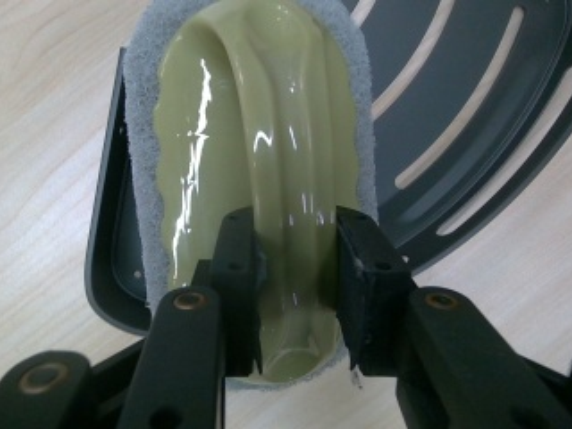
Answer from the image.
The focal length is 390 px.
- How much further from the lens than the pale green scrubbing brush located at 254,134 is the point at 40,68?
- Around 9.6 cm deeper.
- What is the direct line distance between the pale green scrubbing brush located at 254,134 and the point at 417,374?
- Approximately 6.0 cm.
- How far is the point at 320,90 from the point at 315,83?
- Around 0.2 cm.
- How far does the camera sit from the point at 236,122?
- I'd say 9.8 cm.
